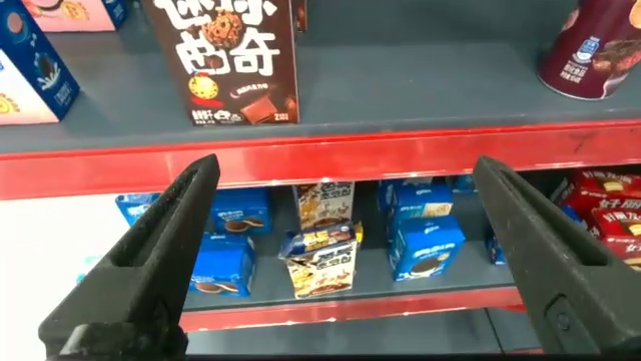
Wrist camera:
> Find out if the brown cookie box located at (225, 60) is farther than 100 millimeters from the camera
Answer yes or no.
yes
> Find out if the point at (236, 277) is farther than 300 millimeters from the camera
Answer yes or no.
yes
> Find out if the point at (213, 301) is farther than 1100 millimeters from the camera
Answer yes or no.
no
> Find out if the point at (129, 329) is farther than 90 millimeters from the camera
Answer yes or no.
no
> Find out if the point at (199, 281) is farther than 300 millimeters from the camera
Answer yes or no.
yes
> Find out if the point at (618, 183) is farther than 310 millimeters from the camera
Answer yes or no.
yes
